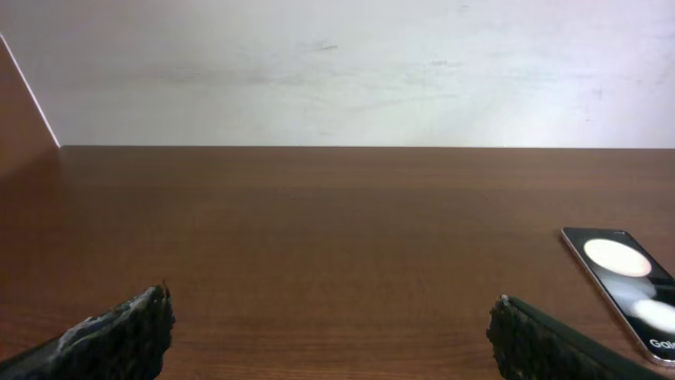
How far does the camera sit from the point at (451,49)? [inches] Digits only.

20.9

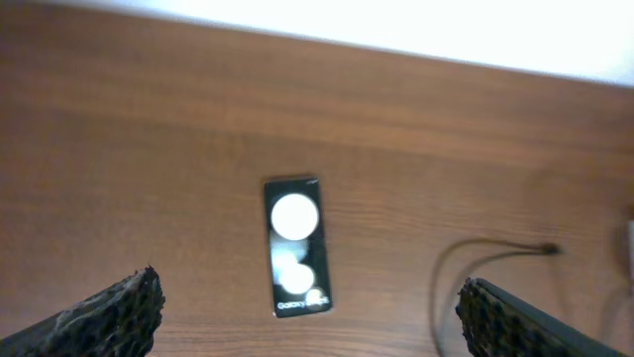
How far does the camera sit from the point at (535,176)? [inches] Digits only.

17.4

